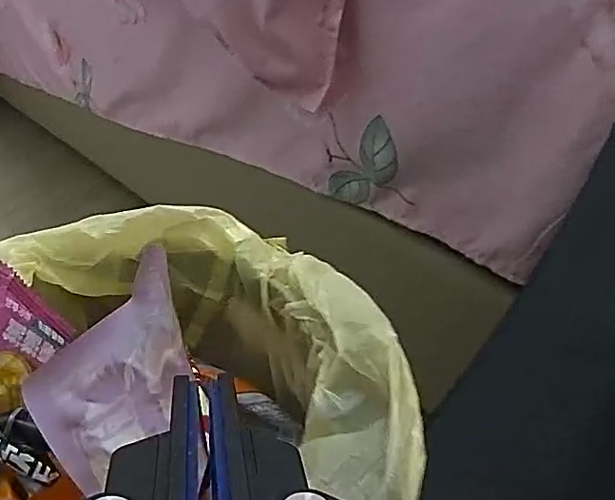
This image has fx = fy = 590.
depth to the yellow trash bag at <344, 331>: 20.0 cm
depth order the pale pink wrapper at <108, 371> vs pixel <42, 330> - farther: Pixel <42, 330>
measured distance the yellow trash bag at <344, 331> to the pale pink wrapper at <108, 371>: 8.3 cm
